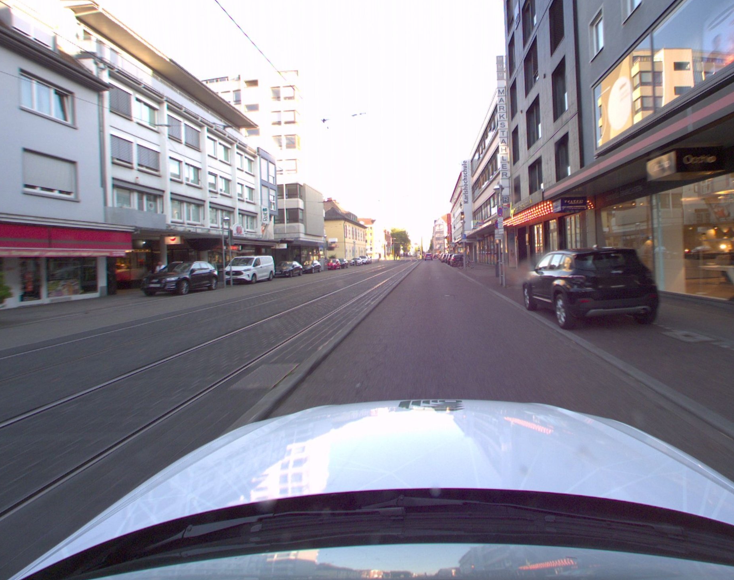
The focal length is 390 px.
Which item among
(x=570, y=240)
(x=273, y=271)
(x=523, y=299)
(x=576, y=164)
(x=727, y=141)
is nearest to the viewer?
(x=727, y=141)

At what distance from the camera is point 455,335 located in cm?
708

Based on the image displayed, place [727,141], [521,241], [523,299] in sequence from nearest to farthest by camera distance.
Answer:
1. [727,141]
2. [523,299]
3. [521,241]

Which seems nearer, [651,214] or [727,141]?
[727,141]

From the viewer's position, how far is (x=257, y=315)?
10598 mm

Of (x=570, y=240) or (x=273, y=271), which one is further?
(x=273, y=271)

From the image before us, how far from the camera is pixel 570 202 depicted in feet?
44.6

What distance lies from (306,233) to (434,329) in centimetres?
4840

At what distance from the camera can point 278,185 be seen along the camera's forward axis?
5286 cm

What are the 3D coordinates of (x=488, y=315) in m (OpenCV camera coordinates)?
(2.94, 0.61, 9.12)

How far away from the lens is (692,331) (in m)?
6.04

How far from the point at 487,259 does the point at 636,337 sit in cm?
3713

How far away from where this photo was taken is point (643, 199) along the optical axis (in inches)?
455

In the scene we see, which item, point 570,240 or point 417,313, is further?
point 570,240

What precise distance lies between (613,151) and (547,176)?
10.6m

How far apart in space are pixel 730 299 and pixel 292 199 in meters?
49.2

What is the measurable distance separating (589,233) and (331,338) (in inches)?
490

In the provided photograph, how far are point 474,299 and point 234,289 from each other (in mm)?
15273

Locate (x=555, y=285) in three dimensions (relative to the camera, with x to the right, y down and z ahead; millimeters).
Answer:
(3595, -61, 7000)

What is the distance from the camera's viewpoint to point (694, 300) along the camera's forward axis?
859 centimetres

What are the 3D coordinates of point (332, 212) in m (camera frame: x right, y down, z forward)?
(-6.62, -15.10, 77.32)

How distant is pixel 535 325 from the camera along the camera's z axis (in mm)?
7780

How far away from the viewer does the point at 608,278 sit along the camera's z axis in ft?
21.1
